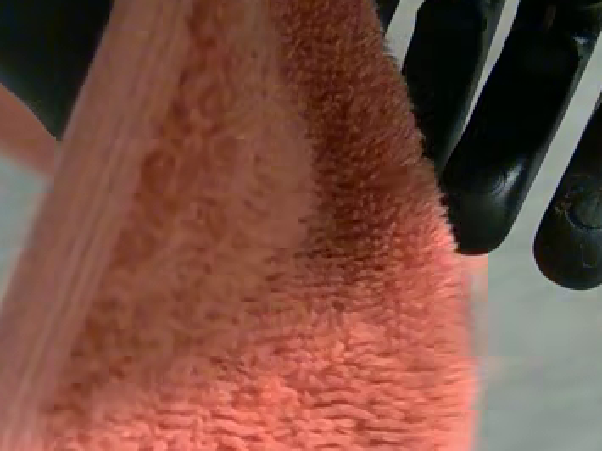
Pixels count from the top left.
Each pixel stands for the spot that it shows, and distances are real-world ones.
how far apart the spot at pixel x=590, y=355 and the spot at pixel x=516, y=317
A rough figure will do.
About 6 cm
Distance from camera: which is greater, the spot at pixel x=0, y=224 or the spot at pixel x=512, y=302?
The spot at pixel x=0, y=224
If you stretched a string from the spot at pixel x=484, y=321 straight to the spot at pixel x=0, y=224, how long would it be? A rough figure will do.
About 45 cm
